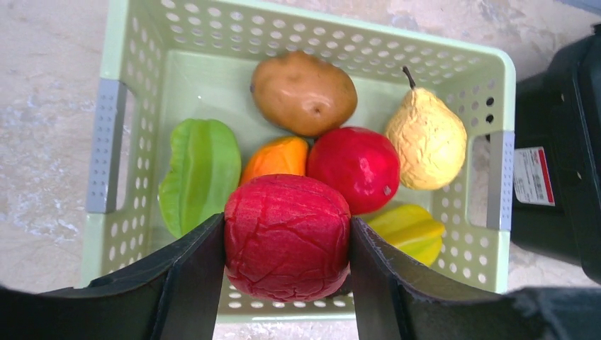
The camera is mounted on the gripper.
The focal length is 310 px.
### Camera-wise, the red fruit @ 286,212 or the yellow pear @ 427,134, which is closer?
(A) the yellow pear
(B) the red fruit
B

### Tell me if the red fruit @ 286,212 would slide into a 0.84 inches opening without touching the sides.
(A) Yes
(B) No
B

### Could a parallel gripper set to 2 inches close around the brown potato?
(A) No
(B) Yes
A

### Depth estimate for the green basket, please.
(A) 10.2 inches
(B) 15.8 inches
A

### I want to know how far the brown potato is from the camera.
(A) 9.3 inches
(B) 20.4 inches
A

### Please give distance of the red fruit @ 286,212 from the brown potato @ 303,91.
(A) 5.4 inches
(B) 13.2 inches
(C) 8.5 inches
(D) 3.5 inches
A

